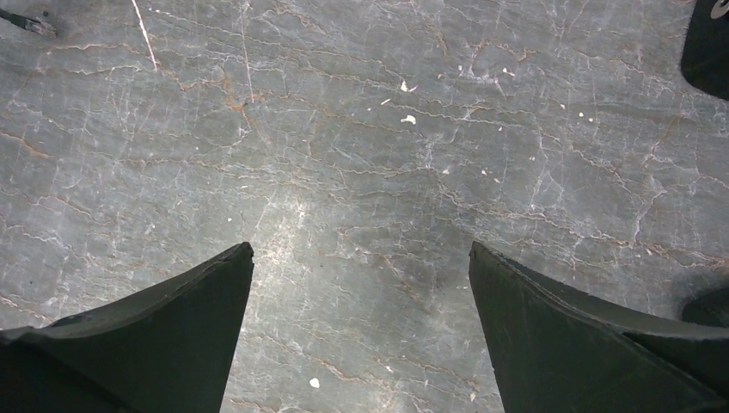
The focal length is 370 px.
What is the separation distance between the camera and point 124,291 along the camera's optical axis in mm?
291

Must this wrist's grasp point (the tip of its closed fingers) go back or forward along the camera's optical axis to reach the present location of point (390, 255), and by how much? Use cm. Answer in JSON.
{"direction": "forward", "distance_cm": 11.7}

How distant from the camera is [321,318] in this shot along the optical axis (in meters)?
0.27

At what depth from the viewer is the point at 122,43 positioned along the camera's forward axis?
0.30 meters

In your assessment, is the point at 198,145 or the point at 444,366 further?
the point at 198,145

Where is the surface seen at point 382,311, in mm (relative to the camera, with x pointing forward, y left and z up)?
(264, -14, -74)

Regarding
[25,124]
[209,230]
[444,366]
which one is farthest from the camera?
[25,124]

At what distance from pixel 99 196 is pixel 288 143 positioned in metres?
0.16

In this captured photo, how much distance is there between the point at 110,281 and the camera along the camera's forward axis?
29.3cm

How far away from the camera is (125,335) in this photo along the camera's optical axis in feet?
0.23

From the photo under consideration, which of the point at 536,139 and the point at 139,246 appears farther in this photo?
the point at 139,246

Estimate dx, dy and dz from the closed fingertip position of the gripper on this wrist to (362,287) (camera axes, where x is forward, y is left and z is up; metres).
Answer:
(0.118, -0.001, -0.040)

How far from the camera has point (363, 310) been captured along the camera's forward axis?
0.27m

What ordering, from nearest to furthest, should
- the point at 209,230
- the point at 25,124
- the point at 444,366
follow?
the point at 444,366
the point at 209,230
the point at 25,124

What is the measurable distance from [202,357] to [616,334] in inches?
3.92

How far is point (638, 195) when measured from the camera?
0.25 m

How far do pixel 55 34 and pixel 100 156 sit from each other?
0.12m

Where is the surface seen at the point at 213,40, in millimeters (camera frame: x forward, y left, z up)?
(295, 119, 134)

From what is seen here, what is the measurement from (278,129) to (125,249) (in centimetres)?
15.6

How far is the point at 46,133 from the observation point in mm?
309

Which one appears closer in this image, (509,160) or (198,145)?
(509,160)

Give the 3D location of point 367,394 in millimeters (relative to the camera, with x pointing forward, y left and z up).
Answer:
(262, -3, -132)

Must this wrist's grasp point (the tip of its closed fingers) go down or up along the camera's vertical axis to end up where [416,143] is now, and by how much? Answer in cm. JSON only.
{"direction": "up", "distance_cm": 6.4}

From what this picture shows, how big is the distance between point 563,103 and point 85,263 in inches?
15.14

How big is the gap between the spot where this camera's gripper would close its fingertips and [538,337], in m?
0.07

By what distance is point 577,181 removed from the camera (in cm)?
25.3

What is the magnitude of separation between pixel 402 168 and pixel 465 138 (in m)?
0.05
